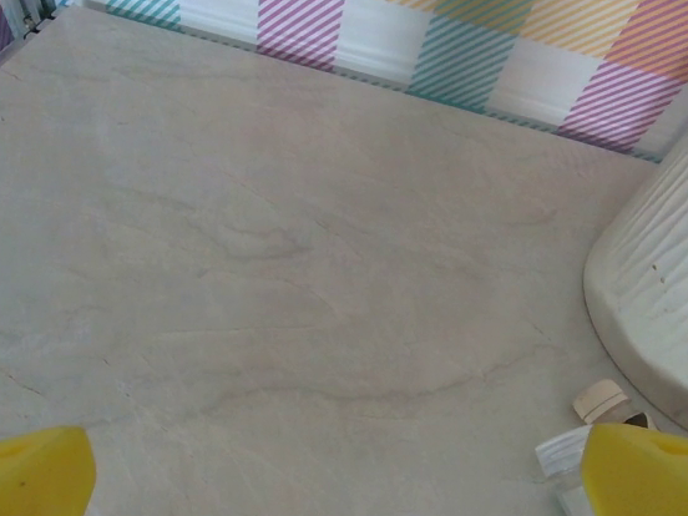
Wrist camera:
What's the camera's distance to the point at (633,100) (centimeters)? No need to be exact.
51 centimeters
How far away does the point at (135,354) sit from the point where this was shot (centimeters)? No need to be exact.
31 centimeters
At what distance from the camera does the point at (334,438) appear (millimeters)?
304 millimeters
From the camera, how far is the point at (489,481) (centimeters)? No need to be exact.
30 centimeters
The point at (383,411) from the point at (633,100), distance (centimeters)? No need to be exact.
43 centimeters
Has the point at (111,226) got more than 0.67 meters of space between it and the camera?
No
